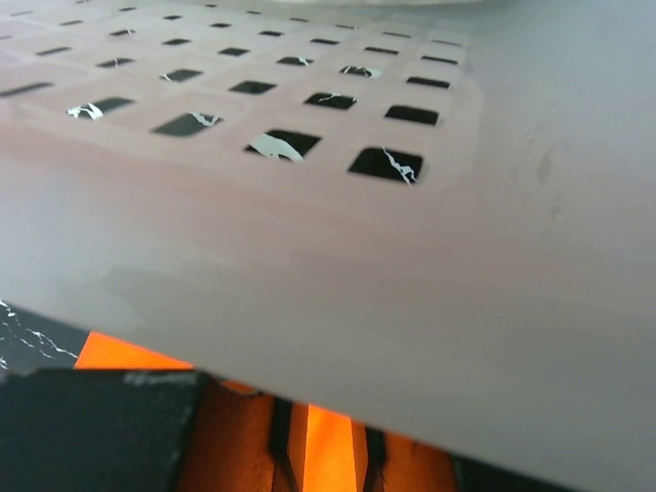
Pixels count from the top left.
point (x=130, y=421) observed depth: 0.03 m
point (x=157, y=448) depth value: 0.03 m
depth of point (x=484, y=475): 0.03 m
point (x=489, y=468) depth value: 0.03 m
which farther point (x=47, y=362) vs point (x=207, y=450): point (x=47, y=362)
